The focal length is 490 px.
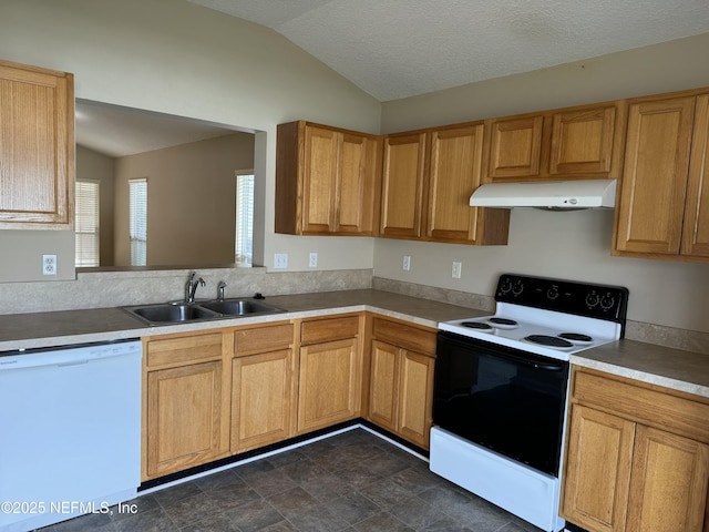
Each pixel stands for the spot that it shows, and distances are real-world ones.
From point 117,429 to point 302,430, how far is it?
1.17 m

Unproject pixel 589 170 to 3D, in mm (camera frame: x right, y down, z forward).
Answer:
(1190, -484, 2479)

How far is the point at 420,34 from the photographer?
9.94 ft

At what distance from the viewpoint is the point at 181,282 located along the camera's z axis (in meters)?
3.11

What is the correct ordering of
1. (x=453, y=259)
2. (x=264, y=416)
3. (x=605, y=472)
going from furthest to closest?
(x=453, y=259), (x=264, y=416), (x=605, y=472)

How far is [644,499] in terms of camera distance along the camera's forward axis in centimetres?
209

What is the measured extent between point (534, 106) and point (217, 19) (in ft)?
6.79

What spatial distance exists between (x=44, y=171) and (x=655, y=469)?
9.81 feet

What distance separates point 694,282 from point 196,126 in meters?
4.91

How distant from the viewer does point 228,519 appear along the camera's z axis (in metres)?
2.40

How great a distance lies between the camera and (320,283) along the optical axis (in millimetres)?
3822

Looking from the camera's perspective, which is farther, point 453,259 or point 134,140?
point 134,140

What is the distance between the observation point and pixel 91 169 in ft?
28.0

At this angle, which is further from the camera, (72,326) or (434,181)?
(434,181)

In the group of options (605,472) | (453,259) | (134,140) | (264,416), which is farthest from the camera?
(134,140)

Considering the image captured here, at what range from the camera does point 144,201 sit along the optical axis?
25.2ft

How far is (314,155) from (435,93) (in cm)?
105

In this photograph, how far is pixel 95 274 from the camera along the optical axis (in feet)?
9.10

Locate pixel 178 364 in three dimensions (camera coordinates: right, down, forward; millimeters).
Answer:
(-917, 512, 2561)

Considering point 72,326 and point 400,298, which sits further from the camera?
point 400,298

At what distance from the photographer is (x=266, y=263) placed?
3.52 m

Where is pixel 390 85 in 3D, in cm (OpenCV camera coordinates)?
(27, -137, 374)

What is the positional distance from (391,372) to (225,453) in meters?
1.13
